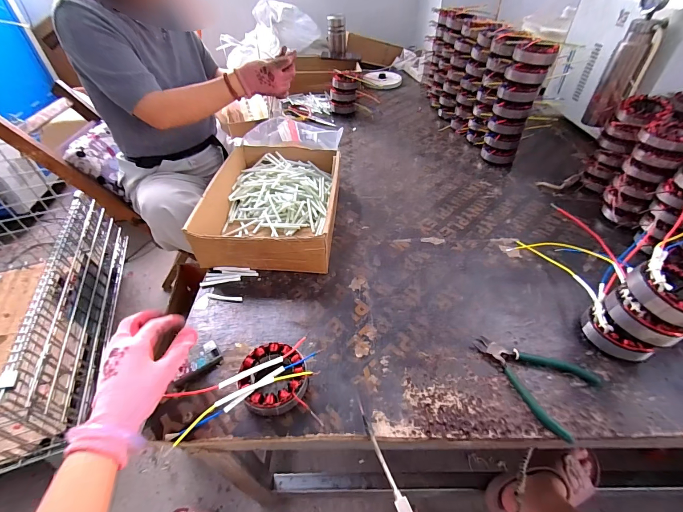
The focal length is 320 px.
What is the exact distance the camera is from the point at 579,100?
903mm

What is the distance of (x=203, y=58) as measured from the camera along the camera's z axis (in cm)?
93.8

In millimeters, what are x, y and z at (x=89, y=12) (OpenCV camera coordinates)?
(-522, -505, 660)

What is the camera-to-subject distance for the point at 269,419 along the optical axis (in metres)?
0.40

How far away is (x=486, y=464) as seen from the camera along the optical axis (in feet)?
2.73

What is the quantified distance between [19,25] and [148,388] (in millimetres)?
2104

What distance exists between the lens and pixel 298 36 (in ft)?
4.41

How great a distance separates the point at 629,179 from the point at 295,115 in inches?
35.37

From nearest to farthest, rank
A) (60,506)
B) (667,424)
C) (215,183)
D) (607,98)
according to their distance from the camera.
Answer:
1. (60,506)
2. (667,424)
3. (215,183)
4. (607,98)

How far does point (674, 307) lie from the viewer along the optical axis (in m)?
0.39

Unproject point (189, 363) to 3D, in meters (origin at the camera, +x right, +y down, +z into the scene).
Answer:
(-0.210, 0.148, 0.441)

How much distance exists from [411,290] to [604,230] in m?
0.47

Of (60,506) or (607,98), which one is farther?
(607,98)

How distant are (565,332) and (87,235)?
1.35 meters

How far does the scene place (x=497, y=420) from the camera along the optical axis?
15.80 inches

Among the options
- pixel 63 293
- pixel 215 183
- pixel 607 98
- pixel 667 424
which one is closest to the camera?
pixel 667 424

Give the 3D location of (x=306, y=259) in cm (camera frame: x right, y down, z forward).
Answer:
(-6.1, 0.6, 54.5)

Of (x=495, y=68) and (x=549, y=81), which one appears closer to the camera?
(x=495, y=68)

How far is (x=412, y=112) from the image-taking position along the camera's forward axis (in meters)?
1.10

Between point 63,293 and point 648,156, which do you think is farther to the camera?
point 63,293

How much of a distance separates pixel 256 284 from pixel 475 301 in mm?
375

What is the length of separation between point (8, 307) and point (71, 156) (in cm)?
64.0

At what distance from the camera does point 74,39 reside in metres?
0.67
